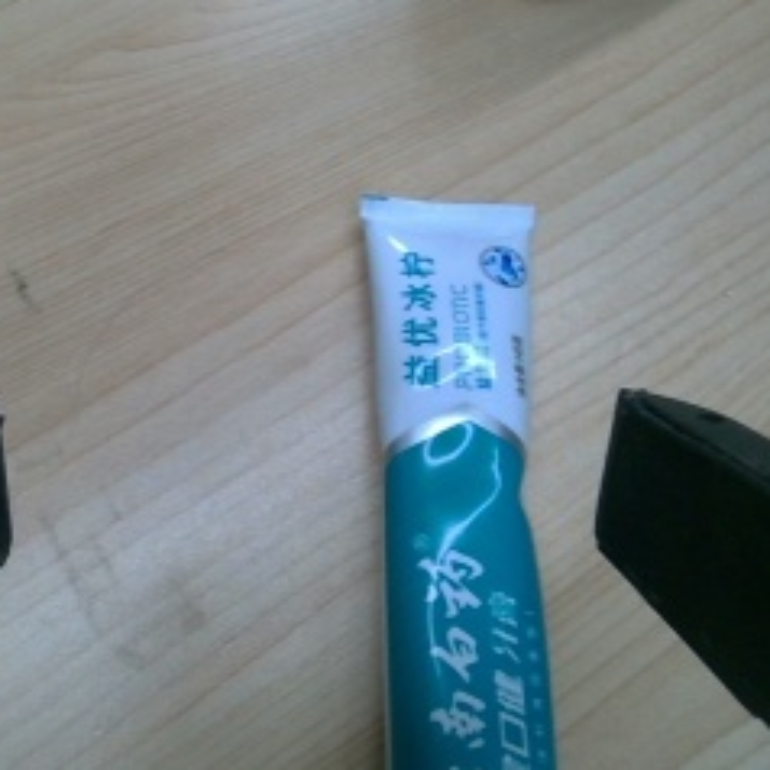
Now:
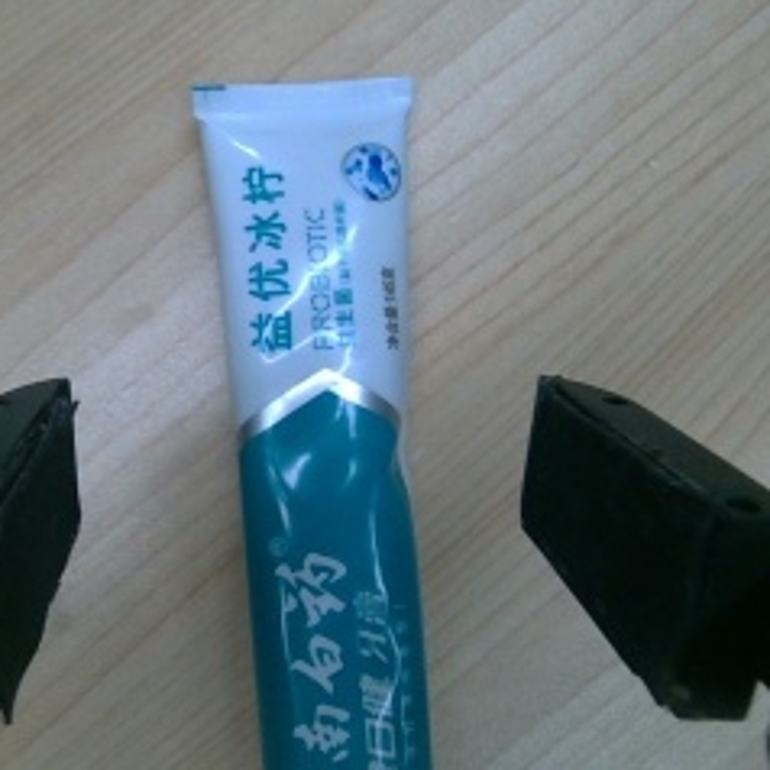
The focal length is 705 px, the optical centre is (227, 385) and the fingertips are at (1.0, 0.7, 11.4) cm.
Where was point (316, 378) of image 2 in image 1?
[458, 409]
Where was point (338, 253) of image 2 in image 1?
[477, 319]
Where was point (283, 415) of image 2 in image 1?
[428, 436]
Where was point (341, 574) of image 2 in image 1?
[478, 573]
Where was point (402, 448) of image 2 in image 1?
[527, 482]
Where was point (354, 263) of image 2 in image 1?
[490, 328]
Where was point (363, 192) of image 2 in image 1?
[497, 279]
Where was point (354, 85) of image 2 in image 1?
[489, 208]
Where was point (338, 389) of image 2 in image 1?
[476, 420]
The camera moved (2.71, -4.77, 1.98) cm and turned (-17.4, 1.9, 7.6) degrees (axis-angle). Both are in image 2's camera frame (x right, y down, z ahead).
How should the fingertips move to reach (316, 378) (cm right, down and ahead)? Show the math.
In image 1: (458, 409)
Lens distortion: small
Corrected for the turn = (458, 409) rotated by (17.4, -1.9, -7.6) degrees = (428, 161)
Parallax in y = 161 - 378 = -217 px
Pixels from centre = 161 - 385 = -224 px
Depth = (focal length * move down - pixels from centre * move ahead) / parallax = (705 * (-4.77) - (-224) * 1.98) / (-217) = (-3362.85 - (-443.52)) / (-217) = -2919.33 / (-217) = 13.5 cm
Right of the camera = (x - centre x) * depth / focal length = (316 - 227) * 13.5 / 705 = 1.7 cm
Down from the camera = (y - centre y) * depth / focal length = (378 - 385) * 13.5 / 705 = -0.1 cm
From the fingertips = (right, down, depth) - fingertips = (1.7, -0.1, 13.5) - (1.0, 0.7, 11.4) = (0.7, -0.8, 2.1) cm
Between the fingers? no
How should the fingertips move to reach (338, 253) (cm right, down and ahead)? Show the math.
In image 1: (477, 319)
Lens distortion: small
Corrected for the turn = (477, 319) rotated by (17.4, -1.9, -7.6) degrees = (445, 57)
Parallax in y = 57 - 253 = -196 px
Pixels from centre = 57 - 385 = -328 px
Depth = (focal length * move down - pixels from centre * move ahead) / parallax = (705 * (-4.77) - (-328) * 1.98) / (-196) = (-3362.85 - (-649.44)) / (-196) = -2713.41 / (-196) = 13.8 cm
Right of the camera = (x - centre x) * depth / focal length = (338 - 227) * 13.8 / 705 = 2.2 cm
Down from the camera = (y - centre y) * depth / focal length = (253 - 385) * 13.8 / 705 = -2.6 cm
From the fingertips = (right, down, depth) - fingertips = (2.2, -2.6, 13.8) - (1.0, 0.7, 11.4) = (1.2, -3.3, 2.4) cm
Between the fingers? no
